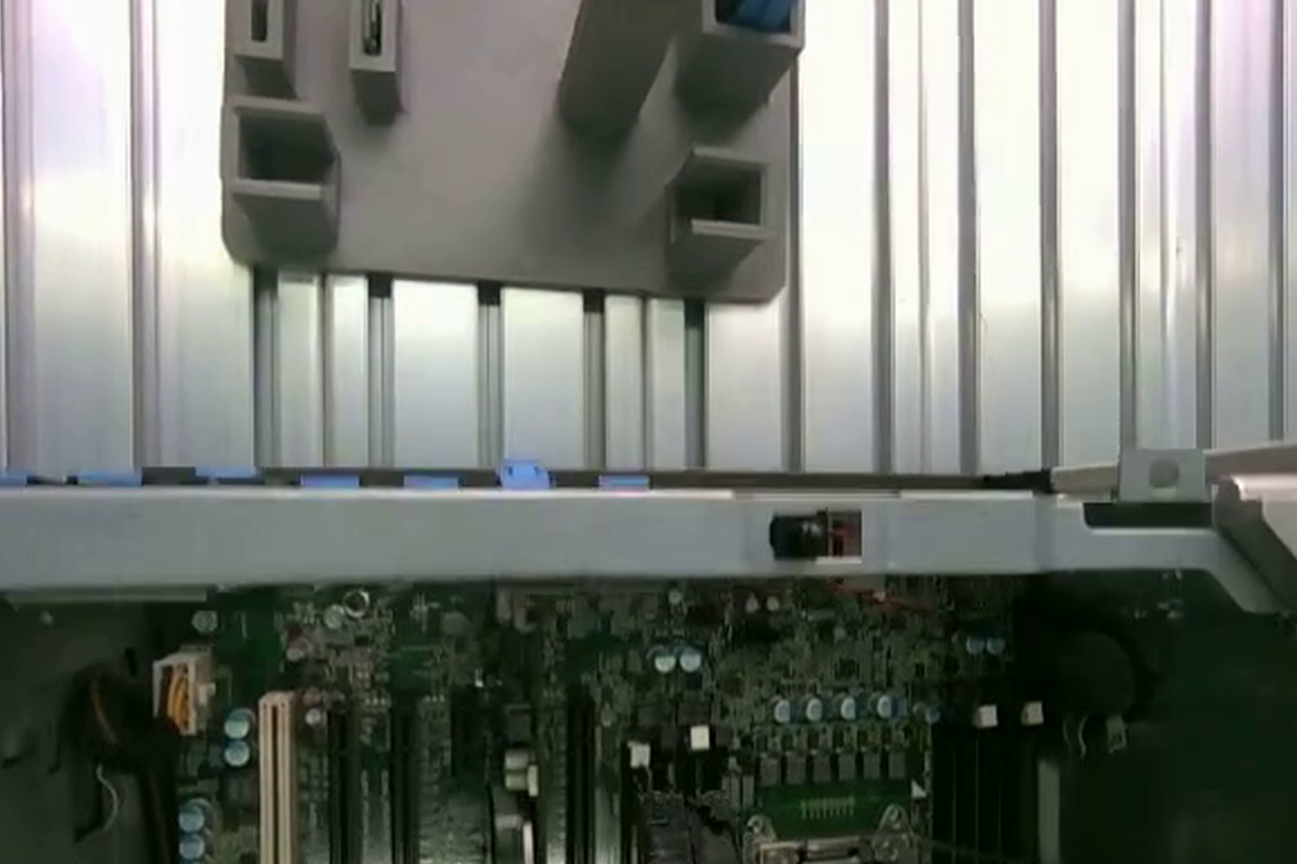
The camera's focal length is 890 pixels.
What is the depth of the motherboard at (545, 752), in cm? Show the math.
Real size ≈ 30.2 cm
Endpoints: (179, 797), (1003, 698)
Size in pixels = √((1003 − 179)² + (797 − 698)²) = 830 px
Depth = focal length × real size / size in pixels = 890 × 30.2 / 830 = 32.4 cm
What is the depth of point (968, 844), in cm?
34.9
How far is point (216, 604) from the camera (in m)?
0.29
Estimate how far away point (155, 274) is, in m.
0.31
